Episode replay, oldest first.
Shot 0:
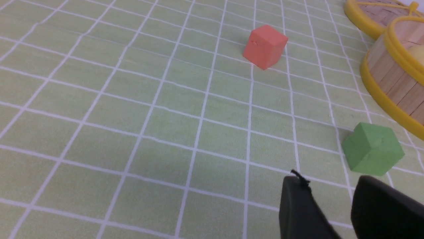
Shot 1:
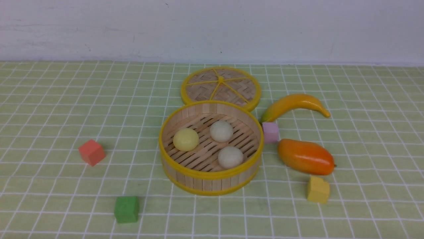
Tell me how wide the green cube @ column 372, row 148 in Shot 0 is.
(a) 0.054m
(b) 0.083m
a
